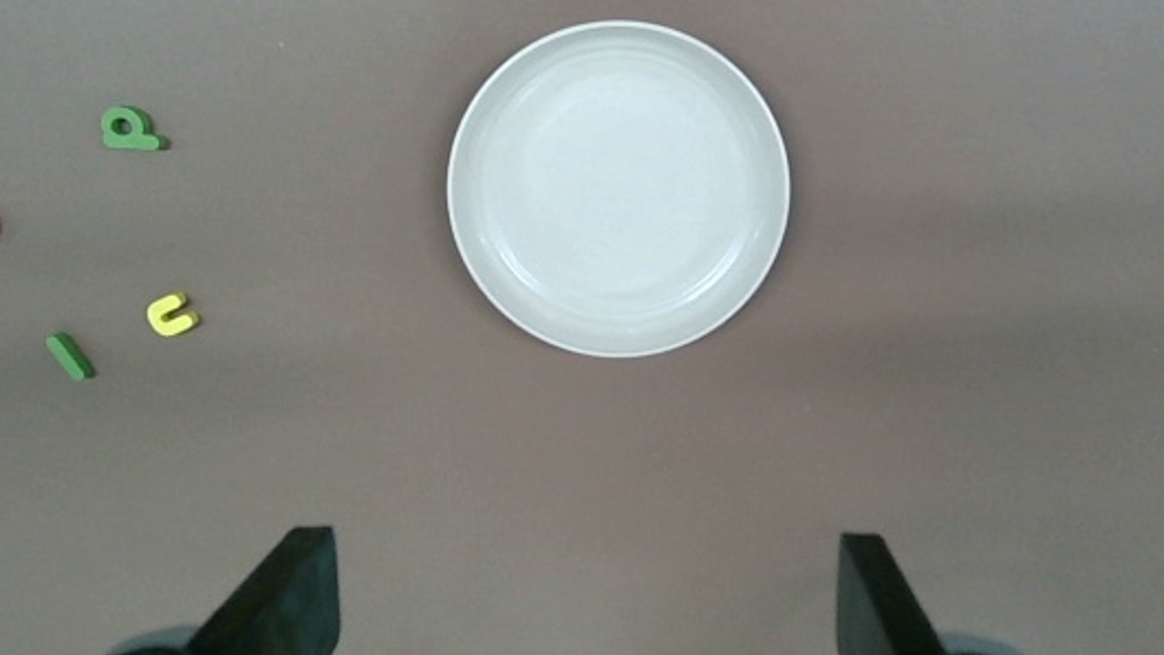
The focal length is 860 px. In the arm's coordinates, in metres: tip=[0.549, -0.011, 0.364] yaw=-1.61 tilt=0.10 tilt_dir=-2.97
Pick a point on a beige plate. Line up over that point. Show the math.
Beige plate: pixel (620, 190)
Going straight down, the gripper lands at: (615, 216)
Error right in the picture ≈ 0.004 m
Error up in the picture ≈ 0.015 m
Picture right, in the arm's axes = (cos(yaw), sin(yaw)) = (cos(-1.61), sin(-1.61)) = (-0.039, -0.999)
Picture up, in the arm's axes = (-sin(yaw), cos(yaw)) = (0.999, -0.039)
Move = error right × picture right + error up × picture up = 0.004 × (-0.039, -0.999) + 0.015 × (0.999, -0.039) = (0.015, -0.005) m
Goal = tip + move = (0.549, -0.011) + (0.015, -0.005) = (0.564, -0.016) m
Distance to move = √(0.015² + (-0.005)²) = 0.016 m
Lined up to begin with (within 0.02 m)? 0.016 < 0.02, so yes
